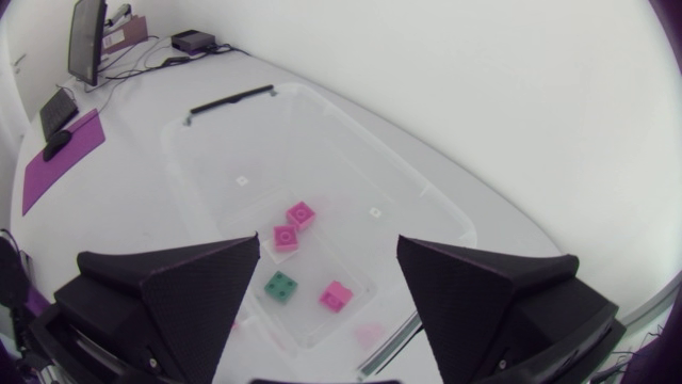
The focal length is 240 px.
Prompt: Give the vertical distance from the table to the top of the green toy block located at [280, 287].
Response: Its top is 25mm up.

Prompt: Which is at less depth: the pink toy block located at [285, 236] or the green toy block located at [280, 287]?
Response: Should be the green toy block.

